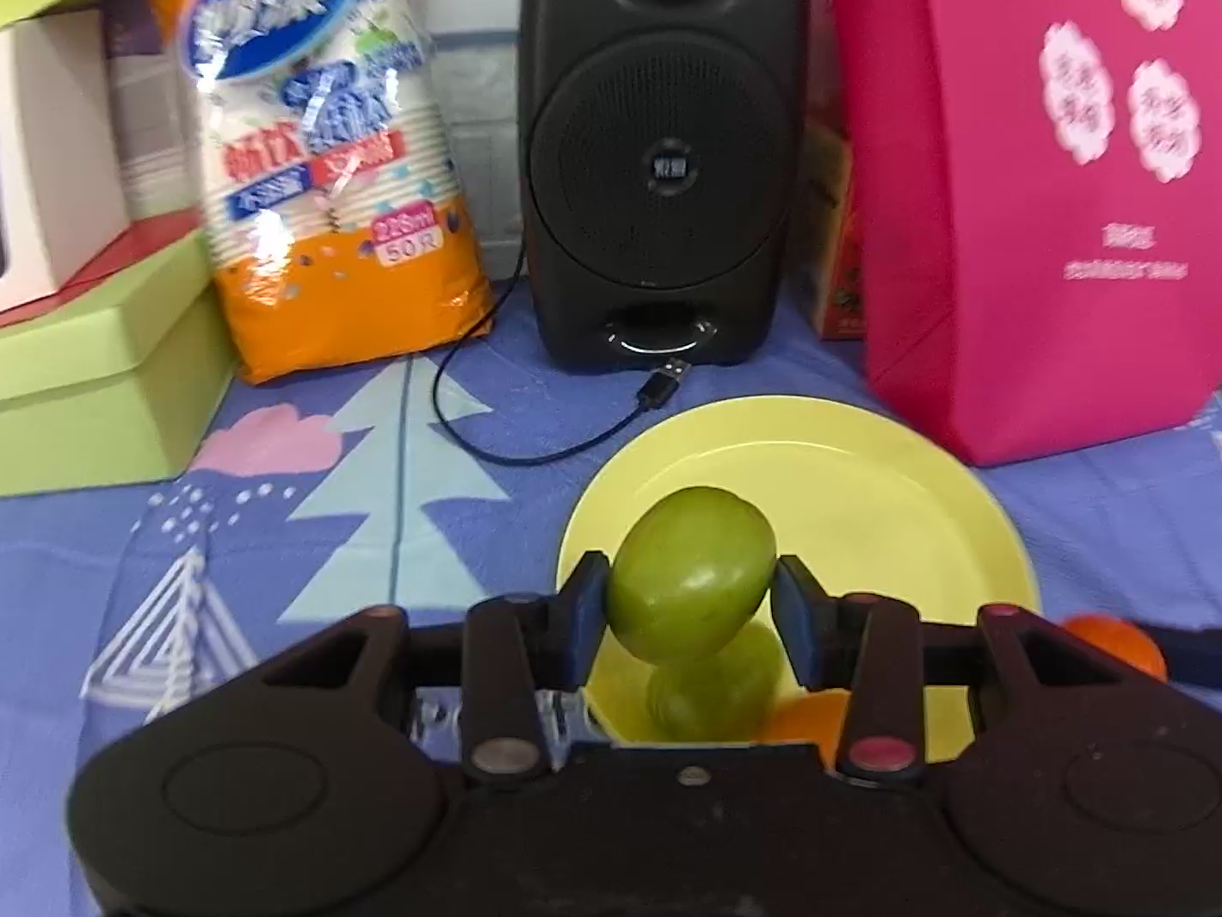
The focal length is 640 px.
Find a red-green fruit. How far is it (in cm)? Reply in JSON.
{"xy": [693, 568], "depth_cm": 13.5}
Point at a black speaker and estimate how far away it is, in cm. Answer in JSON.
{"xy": [664, 9], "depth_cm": 22.3}
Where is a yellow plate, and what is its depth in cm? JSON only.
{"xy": [870, 503], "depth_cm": 27.6}
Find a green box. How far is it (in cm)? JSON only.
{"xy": [143, 386], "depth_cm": 20.8}
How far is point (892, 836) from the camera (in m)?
0.047
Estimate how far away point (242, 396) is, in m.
0.283
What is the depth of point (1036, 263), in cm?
25.8
